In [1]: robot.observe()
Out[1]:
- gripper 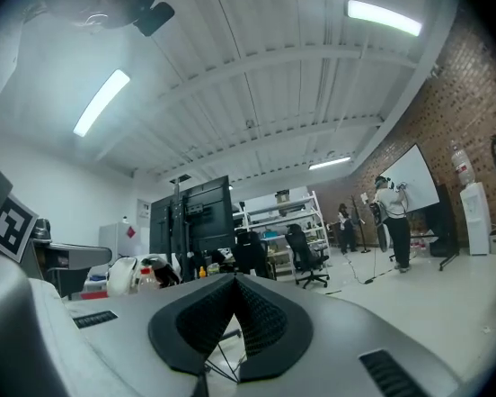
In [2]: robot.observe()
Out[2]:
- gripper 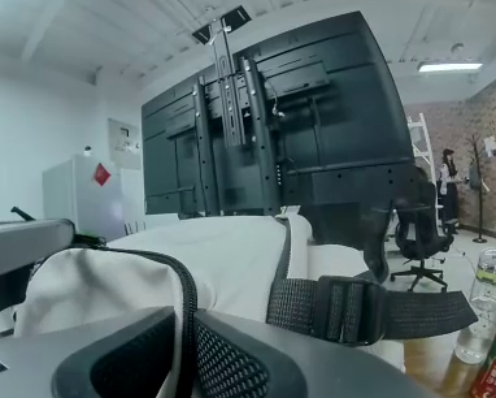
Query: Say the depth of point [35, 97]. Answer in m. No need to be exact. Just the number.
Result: 1.1
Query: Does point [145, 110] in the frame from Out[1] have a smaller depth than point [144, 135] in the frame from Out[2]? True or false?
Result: false
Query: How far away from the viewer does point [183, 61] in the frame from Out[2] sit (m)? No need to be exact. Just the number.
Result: 2.2
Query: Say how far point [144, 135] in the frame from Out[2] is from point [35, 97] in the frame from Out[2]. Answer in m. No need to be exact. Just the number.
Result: 1.7
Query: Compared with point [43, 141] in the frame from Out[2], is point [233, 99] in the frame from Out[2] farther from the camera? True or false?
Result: false
